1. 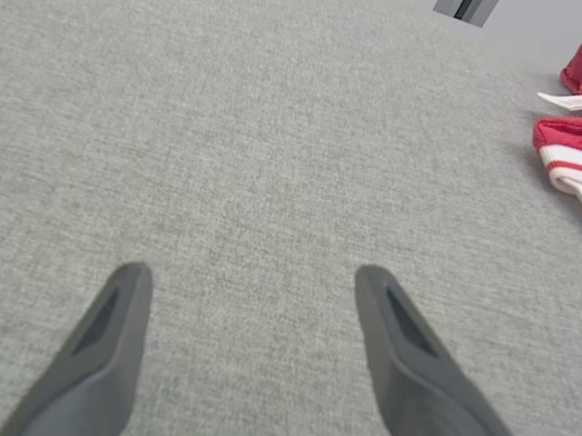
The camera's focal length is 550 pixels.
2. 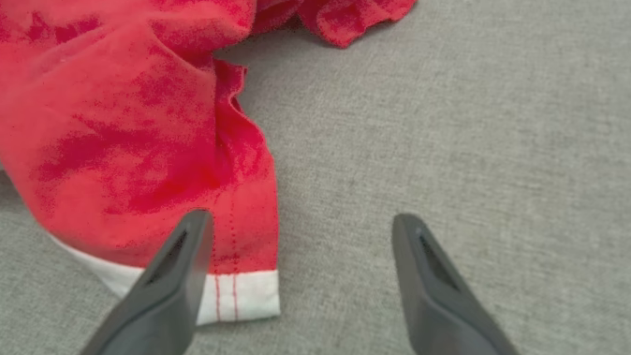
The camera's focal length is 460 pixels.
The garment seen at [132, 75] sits 14.1 centimeters from the camera.
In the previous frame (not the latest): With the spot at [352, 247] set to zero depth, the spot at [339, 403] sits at -3.7 centimeters.
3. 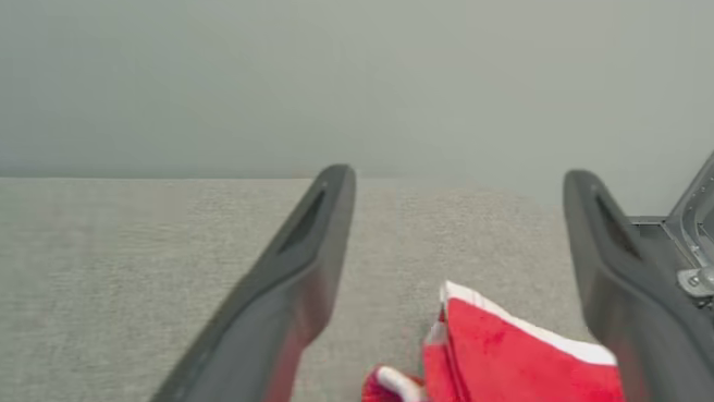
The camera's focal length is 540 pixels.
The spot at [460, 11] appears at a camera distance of 51.9 centimeters.
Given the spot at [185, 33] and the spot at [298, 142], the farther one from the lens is the spot at [298, 142].
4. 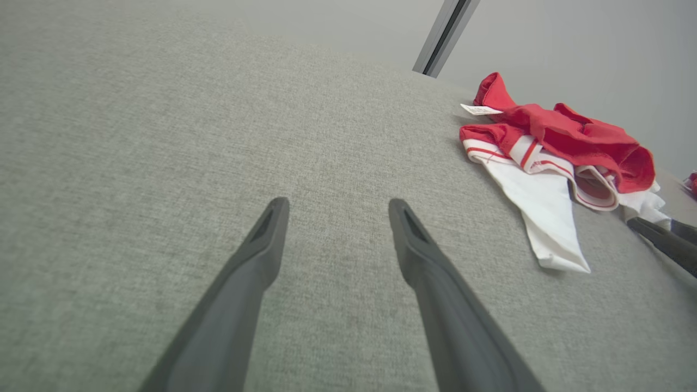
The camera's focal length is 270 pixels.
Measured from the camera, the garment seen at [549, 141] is 21.2 centimeters away.
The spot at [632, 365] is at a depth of 13.7 centimeters.
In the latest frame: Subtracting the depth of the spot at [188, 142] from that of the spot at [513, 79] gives 52.3 centimeters.
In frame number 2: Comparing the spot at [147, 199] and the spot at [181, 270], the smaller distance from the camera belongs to the spot at [181, 270].
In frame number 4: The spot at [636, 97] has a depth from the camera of 67.4 centimeters.
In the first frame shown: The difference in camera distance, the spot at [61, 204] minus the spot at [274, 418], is 2.2 centimeters.
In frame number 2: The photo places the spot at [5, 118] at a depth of 13.8 centimeters.
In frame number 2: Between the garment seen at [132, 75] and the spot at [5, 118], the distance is 4.1 centimeters.
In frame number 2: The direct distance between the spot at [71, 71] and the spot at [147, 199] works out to 4.7 centimeters.
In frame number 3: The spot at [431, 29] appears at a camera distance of 52.9 centimeters.
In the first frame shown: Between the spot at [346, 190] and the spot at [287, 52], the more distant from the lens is the spot at [287, 52].
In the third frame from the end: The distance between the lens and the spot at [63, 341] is 13.3 centimeters.
